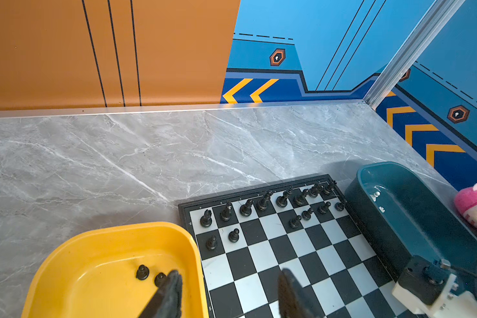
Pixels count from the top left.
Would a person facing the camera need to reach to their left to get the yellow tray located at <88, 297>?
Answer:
no
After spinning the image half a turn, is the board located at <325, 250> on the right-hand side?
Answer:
no
